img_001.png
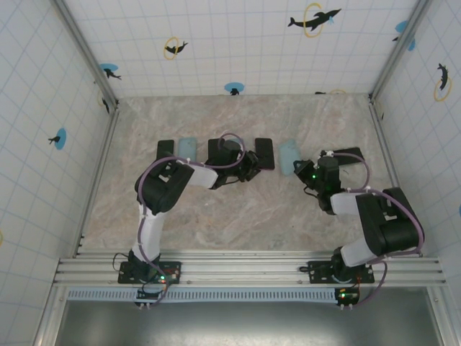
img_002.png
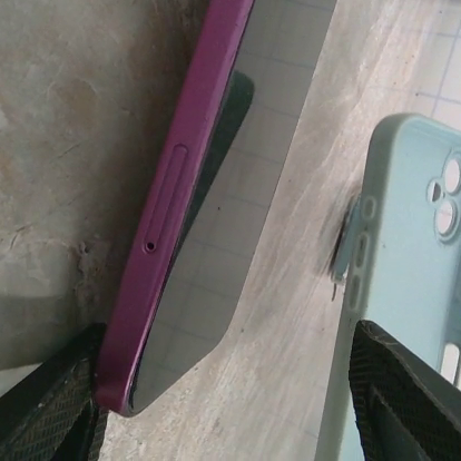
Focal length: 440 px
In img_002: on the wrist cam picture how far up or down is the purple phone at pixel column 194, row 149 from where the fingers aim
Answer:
0.046 m up
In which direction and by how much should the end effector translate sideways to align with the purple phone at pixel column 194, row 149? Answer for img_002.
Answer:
0.007 m left
